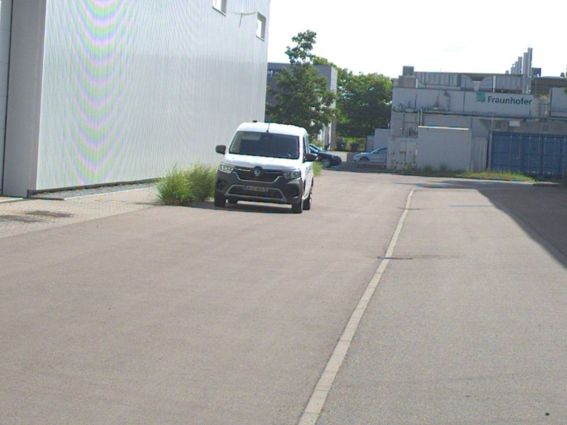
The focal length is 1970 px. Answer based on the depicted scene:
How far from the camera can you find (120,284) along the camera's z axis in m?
19.0

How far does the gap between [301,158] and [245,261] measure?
53.9ft

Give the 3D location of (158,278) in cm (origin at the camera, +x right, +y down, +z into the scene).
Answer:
(-128, 67, 2022)

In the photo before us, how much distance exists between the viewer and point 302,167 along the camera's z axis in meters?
39.8

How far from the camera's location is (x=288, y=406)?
38.3ft

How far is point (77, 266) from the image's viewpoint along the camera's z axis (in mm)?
20959

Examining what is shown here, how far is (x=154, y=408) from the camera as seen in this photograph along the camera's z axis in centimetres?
1109

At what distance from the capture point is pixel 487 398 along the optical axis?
12.2m

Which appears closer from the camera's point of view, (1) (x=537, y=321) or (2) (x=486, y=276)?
(1) (x=537, y=321)

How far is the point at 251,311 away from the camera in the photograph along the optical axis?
1731cm

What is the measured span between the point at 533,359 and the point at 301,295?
5.19 meters

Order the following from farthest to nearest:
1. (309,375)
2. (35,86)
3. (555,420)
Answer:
(35,86) → (309,375) → (555,420)

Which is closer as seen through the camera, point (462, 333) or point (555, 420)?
point (555, 420)

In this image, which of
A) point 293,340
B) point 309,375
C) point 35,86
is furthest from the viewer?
point 35,86

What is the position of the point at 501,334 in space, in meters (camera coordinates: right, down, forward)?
(1.81, 1.00, 16.34)

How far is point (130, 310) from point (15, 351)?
3.38 metres

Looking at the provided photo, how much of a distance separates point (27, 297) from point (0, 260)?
4039 mm

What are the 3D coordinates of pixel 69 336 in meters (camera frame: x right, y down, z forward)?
(-1.54, 0.89, 14.29)

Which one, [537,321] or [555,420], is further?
[537,321]

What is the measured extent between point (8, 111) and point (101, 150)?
6.43m

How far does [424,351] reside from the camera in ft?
49.3

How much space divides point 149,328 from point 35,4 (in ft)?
75.2

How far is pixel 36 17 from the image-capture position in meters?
37.3
